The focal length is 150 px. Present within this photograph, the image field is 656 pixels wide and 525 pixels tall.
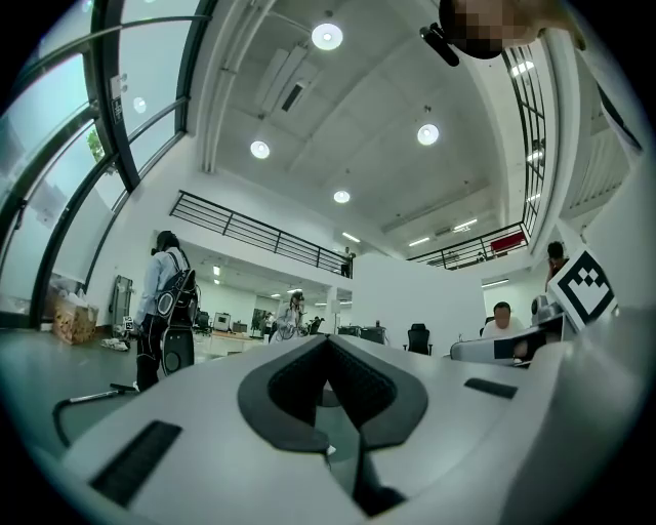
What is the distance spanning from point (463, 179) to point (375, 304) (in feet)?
20.311

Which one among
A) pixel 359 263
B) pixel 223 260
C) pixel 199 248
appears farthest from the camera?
pixel 359 263

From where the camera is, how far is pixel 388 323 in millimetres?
4354

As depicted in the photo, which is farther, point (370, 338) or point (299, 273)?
point (299, 273)

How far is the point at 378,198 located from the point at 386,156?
1.968 metres

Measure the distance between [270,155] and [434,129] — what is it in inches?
209.99

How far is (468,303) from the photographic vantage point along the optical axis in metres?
3.064

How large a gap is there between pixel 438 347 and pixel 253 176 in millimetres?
7718

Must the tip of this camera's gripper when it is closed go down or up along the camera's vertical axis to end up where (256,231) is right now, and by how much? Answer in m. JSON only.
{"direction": "up", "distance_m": 0.951}

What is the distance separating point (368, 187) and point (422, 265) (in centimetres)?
378.5

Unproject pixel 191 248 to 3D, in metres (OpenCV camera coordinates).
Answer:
(-3.812, -0.309, 3.561)

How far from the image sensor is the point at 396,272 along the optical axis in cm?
485.0

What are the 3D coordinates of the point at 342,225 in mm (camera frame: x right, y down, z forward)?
(697, -1555, 6874)

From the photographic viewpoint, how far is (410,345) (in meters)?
3.435

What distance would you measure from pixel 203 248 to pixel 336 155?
518.2 centimetres

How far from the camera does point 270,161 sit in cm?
519.3

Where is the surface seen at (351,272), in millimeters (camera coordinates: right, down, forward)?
(1018, 539, 6618)

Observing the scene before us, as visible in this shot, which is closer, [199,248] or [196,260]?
[199,248]

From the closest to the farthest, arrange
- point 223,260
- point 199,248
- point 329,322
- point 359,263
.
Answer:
1. point 199,248
2. point 223,260
3. point 329,322
4. point 359,263

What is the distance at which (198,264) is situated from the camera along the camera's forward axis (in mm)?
4594

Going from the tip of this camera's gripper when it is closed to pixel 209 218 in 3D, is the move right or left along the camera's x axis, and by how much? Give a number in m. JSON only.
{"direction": "left", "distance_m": 3.409}

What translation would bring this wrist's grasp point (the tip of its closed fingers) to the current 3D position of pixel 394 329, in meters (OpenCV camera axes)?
(1.952, 2.005, 4.048)

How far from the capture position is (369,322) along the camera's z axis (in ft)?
15.971

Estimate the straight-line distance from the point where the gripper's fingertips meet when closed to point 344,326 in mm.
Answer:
5280

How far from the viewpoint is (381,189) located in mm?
5991

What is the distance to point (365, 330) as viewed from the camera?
423.2 centimetres
